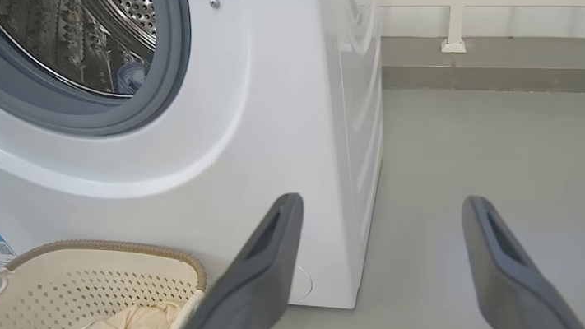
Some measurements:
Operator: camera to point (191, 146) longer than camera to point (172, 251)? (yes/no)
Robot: no
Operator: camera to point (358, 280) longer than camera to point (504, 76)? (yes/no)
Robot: no
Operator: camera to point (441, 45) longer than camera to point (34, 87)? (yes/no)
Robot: yes
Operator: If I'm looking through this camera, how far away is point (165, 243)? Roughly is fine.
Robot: 56 centimeters
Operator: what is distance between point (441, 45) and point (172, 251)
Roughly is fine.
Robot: 88 centimeters
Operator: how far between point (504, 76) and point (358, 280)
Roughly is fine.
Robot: 77 centimeters
